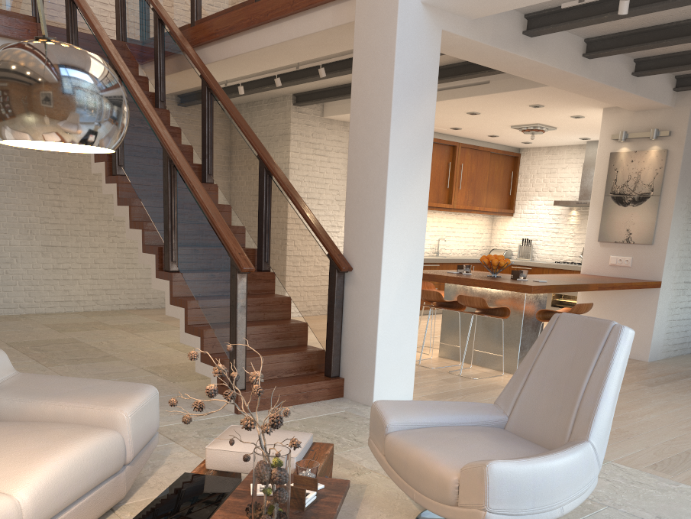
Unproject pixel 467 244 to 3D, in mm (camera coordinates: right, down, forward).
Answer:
(2199, -240, 12319)

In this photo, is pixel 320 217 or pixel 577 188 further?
pixel 577 188

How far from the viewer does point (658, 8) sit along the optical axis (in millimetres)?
5051

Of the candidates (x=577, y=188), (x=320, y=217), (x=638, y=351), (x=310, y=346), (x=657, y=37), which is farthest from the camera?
(x=577, y=188)

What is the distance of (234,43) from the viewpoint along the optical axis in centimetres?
686

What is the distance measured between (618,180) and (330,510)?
22.6ft

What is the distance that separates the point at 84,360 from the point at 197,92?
110 inches

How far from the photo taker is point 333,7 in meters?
5.74

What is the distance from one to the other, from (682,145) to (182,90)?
5269mm

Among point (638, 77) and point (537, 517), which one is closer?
point (537, 517)

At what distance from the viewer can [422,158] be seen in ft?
17.0

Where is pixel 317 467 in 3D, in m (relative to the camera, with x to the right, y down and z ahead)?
(-0.10, 0.76, 2.36)

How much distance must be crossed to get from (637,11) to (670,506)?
348 centimetres

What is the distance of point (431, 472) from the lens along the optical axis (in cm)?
265

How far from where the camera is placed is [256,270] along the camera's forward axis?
606cm

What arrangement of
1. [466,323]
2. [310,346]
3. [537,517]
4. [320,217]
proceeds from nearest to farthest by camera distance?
[537,517], [310,346], [466,323], [320,217]

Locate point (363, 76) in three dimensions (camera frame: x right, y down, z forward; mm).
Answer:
(125, -1289, 5164)

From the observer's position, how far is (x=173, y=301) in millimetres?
5347

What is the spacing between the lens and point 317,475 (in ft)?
8.58

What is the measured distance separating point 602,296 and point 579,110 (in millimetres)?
2219

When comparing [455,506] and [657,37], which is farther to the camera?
[657,37]

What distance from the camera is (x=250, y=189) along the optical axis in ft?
20.3

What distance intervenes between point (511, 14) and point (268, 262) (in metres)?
2.75
